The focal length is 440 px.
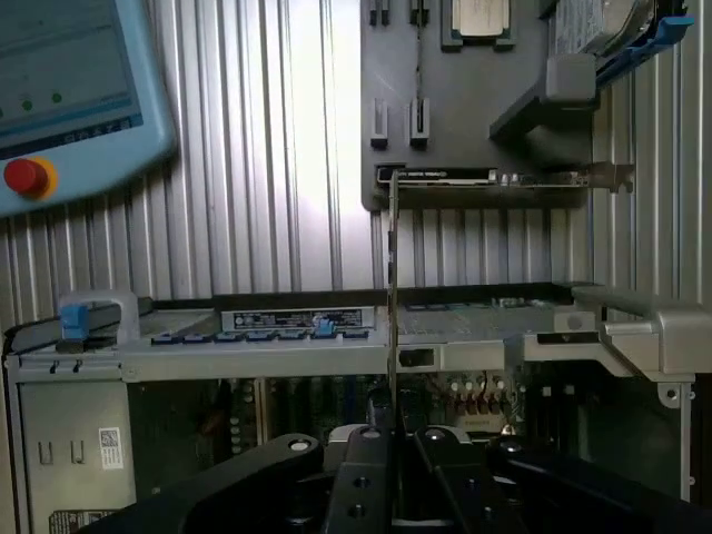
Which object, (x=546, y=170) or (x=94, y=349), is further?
(x=546, y=170)

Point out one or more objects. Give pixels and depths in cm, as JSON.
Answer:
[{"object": "teach pendant", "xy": [68, 100], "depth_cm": 38.0}]

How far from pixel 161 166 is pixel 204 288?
12.3cm

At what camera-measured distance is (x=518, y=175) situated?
1.101ft

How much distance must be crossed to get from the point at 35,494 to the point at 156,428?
74mm

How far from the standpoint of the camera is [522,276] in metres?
0.409

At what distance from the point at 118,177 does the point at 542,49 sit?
392mm

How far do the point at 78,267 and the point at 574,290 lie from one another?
0.453m

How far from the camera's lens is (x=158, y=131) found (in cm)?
37.4

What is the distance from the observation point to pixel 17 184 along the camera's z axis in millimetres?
363

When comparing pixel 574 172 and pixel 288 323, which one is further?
pixel 288 323

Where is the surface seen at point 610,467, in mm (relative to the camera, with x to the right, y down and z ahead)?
(205, 158, 349)

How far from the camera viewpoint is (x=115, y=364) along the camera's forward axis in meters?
0.256

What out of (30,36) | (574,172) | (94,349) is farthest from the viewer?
(30,36)

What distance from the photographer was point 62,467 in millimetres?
263

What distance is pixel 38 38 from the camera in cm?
38.0

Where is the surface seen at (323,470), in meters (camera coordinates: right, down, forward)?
(-0.007, 0.046, 0.101)

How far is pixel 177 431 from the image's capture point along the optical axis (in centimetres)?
32.2
